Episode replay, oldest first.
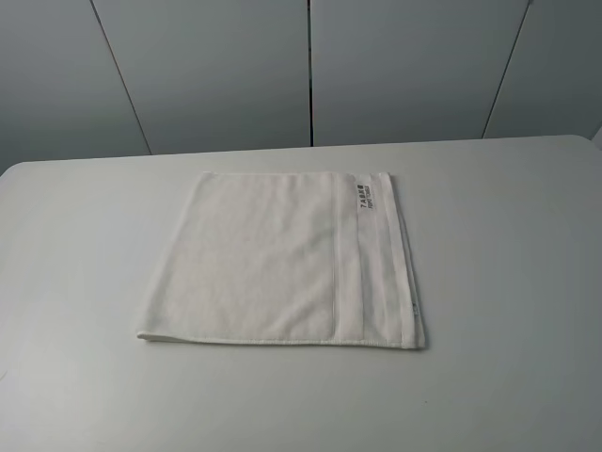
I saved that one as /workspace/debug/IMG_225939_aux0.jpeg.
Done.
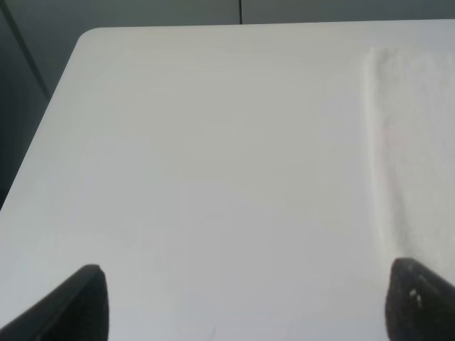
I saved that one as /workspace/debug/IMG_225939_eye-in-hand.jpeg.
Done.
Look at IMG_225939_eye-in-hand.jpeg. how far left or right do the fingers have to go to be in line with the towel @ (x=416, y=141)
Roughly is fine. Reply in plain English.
0.21 m right, roughly.

